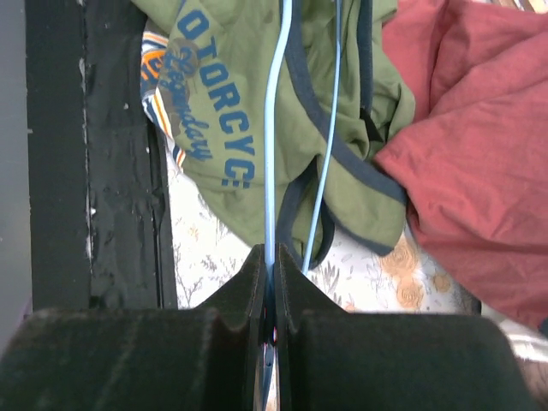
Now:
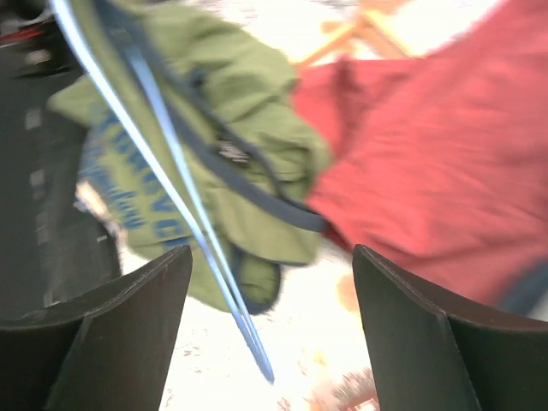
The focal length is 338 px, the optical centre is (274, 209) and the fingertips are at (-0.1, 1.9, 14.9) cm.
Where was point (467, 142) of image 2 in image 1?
out of view
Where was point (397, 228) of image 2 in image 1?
[474, 208]
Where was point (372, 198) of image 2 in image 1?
[454, 170]
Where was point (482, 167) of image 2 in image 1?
out of view
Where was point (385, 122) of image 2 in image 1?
[491, 86]
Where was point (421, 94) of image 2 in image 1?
[539, 60]
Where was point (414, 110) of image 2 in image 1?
[529, 78]
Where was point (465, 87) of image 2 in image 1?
out of view
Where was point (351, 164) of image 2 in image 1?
[440, 128]
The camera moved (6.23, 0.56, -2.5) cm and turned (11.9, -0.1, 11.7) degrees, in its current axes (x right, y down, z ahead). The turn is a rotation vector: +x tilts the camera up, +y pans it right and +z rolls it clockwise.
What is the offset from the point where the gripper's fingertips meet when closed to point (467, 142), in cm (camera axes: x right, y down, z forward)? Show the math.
Same point in image 1: out of view, so can't triangulate
Depth ~ 29.1 cm
Right of the camera ~ 16.8 cm
Down from the camera ~ -5.8 cm
Offset = (right, down, depth) - fingertips = (16.8, -5.8, 29.1) - (-0.1, 1.9, 14.9) = (16.9, -7.7, 14.2) cm
Would closing now pinch that exact spot? no
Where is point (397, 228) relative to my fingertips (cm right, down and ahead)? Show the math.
Same point in image 1: (474, 208)
Lens distortion: small
Without the rotation = (474, 208) rotated by (-11.9, 0.1, -11.7) degrees = (479, 237)
Disparity in x = 479 - 397 = 82 px
Pixels from centre = 479 - 274 = 205 px
Depth = (focal length * move right - pixels from centre * move ahead) / disparity = (338 * 6.23 - 205 * (-2.5)) / 82 = (2105.74 - (-512.5)) / 82 = 2618.24 / 82 = 31.9 cm
Right of the camera ~ 11.8 cm
Down from the camera ~ 1.8 cm
Offset = (right, down, depth) - fingertips = (11.8, 1.8, 31.9) - (-0.1, 1.9, 14.9) = (11.9, -0.1, 17.0) cm
Would closing now pinch that exact spot? no
